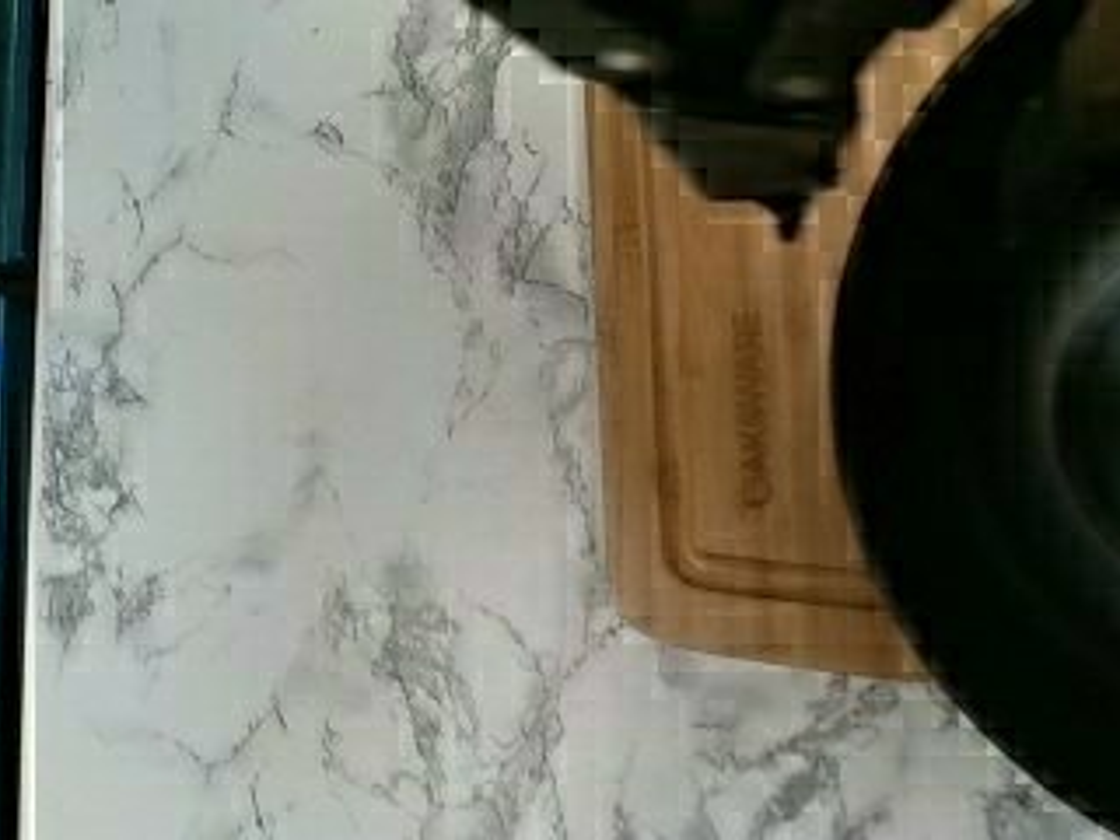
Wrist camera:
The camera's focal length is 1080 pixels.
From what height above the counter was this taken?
It's 27.4 centimetres up.
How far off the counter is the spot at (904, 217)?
Its height is 7.1 centimetres.
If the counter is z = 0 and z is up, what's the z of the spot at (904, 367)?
Its height is 5.9 centimetres.
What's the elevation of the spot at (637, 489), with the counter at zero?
It's 2.1 centimetres up.
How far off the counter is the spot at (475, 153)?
Its height is 0.0 centimetres.
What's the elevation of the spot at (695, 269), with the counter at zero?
Its height is 2.0 centimetres.
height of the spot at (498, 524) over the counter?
Its height is 0.0 centimetres.
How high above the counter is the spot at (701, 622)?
It's 2.0 centimetres up.
